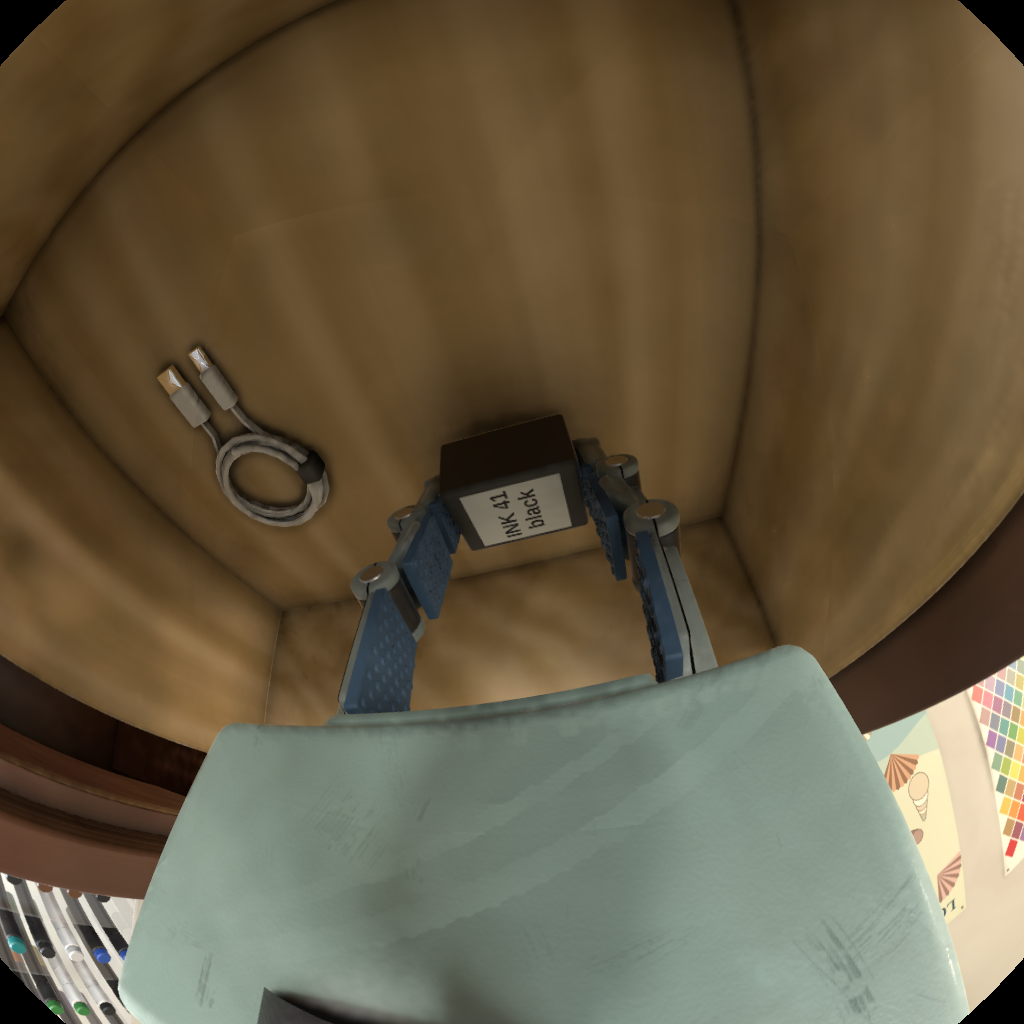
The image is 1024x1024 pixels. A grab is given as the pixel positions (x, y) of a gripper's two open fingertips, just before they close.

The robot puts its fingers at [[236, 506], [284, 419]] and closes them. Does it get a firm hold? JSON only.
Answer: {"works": true}

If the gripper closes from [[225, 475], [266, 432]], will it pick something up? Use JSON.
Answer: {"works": false, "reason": "too_narrow"}

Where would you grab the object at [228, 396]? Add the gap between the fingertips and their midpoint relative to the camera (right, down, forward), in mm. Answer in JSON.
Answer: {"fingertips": [[213, 489], [286, 413]], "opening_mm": 87, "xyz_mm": [-148, -31, 192]}

